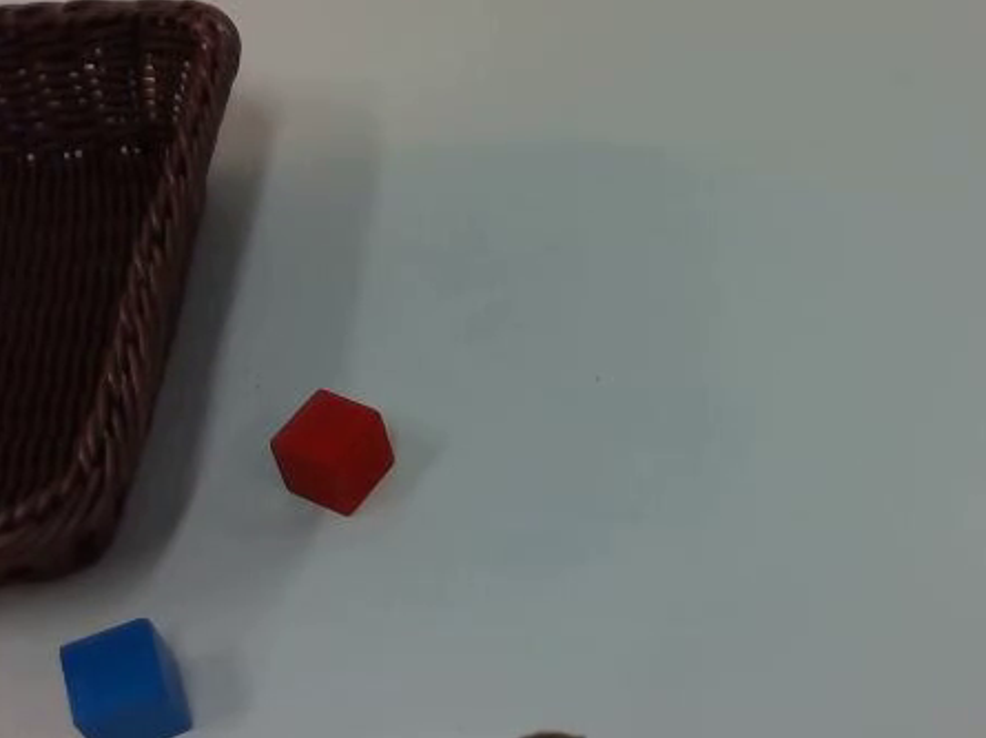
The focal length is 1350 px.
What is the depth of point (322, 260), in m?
0.585
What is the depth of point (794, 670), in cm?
44.7
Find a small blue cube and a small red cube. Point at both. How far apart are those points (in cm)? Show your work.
Small blue cube: at (125, 688), depth ≈ 41.6 cm
Small red cube: at (335, 453), depth ≈ 47.9 cm
Difference across the image ≈ 8.8 cm
Depth difference = 47.9 - 41.6 = 6.3 cm
Total distance = √(difference across the image² + depth difference²) = √(8.8² + 6.3²) = 10.8 cm
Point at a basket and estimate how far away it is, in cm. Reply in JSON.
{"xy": [160, 255], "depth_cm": 48.9}
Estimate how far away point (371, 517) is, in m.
0.494
